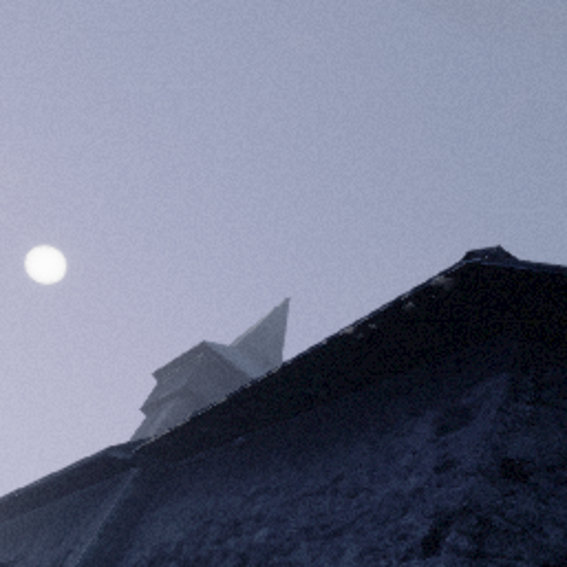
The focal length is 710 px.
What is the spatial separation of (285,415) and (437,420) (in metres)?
2.48

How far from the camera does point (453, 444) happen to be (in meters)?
4.05

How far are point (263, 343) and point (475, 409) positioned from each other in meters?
22.5

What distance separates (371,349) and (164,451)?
4367 millimetres

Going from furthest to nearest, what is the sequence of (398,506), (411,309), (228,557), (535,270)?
(228,557) → (411,309) → (398,506) → (535,270)

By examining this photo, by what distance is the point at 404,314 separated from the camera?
4.50 m

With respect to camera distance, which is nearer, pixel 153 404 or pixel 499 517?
pixel 499 517

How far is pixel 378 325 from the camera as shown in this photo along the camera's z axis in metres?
4.70

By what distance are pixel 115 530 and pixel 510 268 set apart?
641cm

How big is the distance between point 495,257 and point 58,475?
866 centimetres

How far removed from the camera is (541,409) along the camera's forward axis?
12.6ft

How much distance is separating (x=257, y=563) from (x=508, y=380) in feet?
7.98

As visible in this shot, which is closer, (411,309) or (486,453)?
(486,453)

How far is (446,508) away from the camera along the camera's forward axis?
367cm

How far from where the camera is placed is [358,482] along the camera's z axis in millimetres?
4699

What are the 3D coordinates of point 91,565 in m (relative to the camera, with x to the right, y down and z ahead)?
(-2.17, 3.30, 8.11)

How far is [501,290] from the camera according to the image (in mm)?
4000

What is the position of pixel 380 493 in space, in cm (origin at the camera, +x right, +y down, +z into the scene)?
(64, 137, 436)

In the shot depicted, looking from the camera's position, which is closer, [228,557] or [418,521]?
[418,521]

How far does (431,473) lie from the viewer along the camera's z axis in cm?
403

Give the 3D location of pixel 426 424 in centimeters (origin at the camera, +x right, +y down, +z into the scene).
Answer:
(96, 94, 447)

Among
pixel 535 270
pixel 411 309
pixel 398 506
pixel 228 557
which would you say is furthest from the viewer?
pixel 228 557

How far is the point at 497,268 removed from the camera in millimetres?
3792
